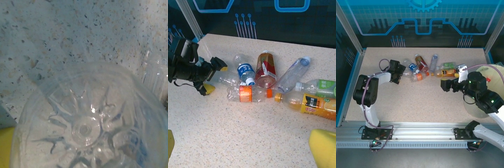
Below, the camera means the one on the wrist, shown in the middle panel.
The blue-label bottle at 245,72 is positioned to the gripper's right.
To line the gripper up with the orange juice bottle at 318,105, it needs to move 21.4 centimeters right.
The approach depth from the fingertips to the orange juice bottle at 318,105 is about 24.0 centimeters.
